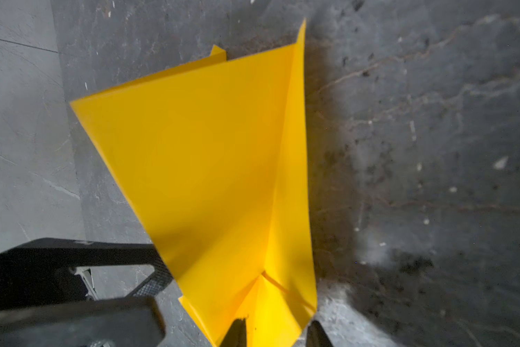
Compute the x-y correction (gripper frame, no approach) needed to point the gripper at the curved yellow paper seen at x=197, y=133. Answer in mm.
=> left by 28 / up by 68
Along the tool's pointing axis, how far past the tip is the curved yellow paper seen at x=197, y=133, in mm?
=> 26
